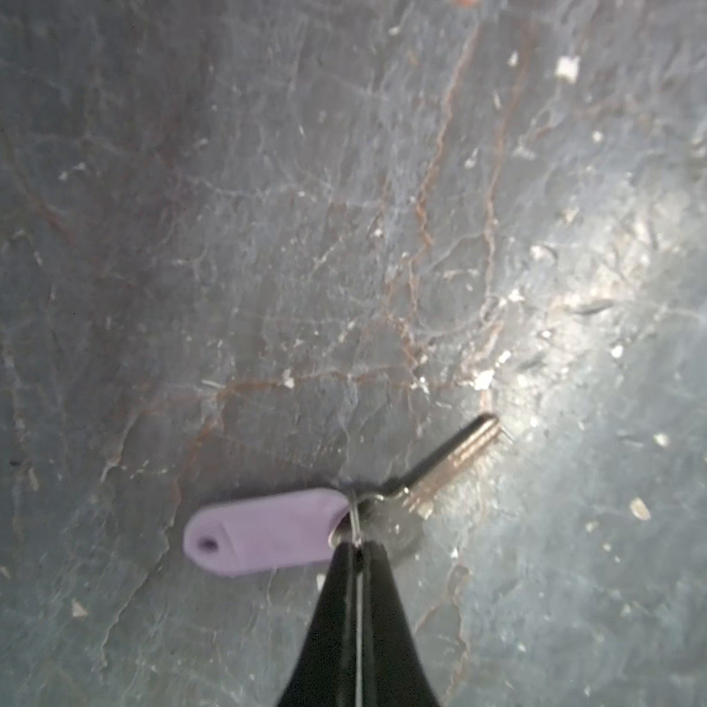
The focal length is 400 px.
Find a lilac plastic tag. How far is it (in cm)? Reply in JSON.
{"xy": [262, 534], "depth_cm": 10.9}
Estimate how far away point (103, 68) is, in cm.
8.4
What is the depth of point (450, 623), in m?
0.12
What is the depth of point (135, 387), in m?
0.10
